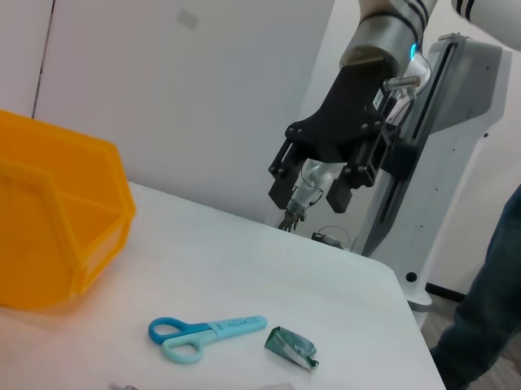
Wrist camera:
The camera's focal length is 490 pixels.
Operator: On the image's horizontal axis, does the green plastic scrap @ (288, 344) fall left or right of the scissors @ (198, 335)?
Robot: right
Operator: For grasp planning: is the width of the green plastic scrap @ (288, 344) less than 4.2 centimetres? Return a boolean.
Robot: true
